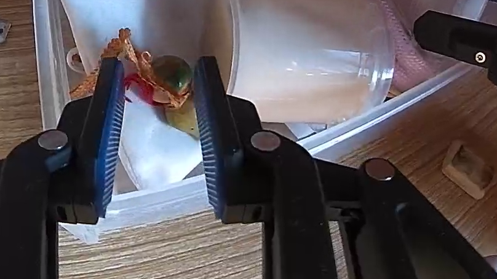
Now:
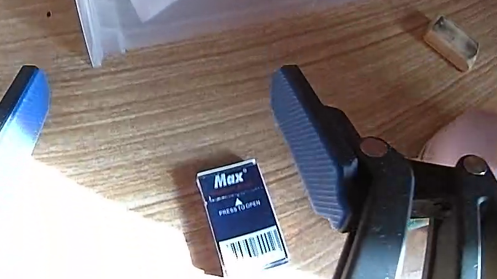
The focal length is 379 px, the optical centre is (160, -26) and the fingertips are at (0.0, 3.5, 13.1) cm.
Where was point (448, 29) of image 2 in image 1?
[468, 160]
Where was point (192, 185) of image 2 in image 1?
out of view
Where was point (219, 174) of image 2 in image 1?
out of view
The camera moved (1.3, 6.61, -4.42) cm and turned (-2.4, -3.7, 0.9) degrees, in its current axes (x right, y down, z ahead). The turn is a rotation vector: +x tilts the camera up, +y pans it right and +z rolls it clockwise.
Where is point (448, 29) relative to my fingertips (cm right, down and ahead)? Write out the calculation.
Match in image 1: (468, 160)
Lens distortion: too large to triangulate
Estimated depth ≈ 18.3 cm
Right of the camera ≈ 17.9 cm
Down from the camera ≈ 3.4 cm
From the fingertips = (right, down, depth) − fingertips = (17.9, 3.4, 18.3) − (0.0, 3.5, 13.1) = (17.9, -0.1, 5.2) cm
Would closing now pinch that exact spot? no
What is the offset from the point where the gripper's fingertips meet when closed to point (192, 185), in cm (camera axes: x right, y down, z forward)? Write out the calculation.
Match in image 1: out of view, so can't triangulate
Estimated depth ≈ 14.2 cm
Right of the camera ≈ 1.3 cm
Down from the camera ≈ 8.9 cm
From the fingertips = (right, down, depth) − fingertips = (1.3, 8.9, 14.2) − (0.0, 3.5, 13.1) = (1.3, 5.4, 1.1) cm
Would closing now pinch that exact spot? no
